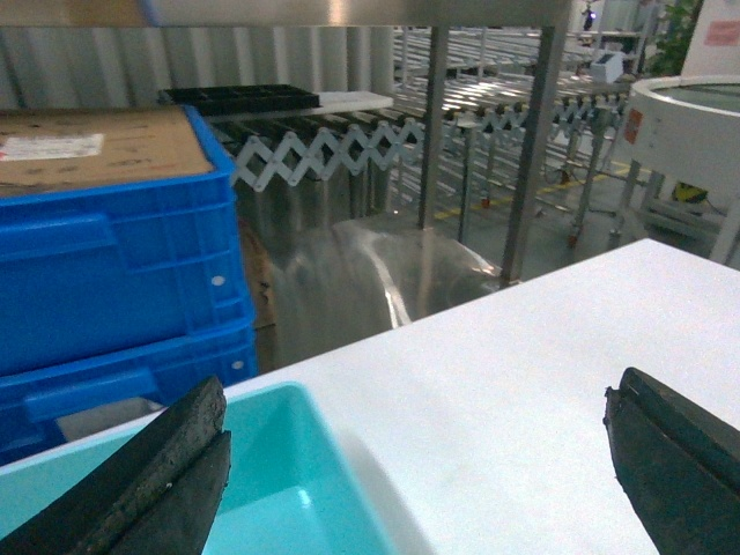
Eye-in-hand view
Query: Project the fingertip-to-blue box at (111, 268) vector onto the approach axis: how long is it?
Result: 11.4 inches more.
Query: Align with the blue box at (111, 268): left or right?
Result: left
